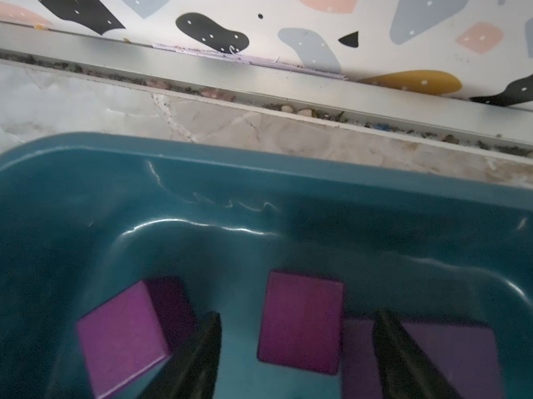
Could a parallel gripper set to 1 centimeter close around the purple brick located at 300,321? no
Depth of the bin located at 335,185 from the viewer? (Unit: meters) roughly 0.079 meters
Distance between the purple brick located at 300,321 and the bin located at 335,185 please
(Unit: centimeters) roughly 5.3 centimeters
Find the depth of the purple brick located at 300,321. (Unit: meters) roughly 0.099 meters
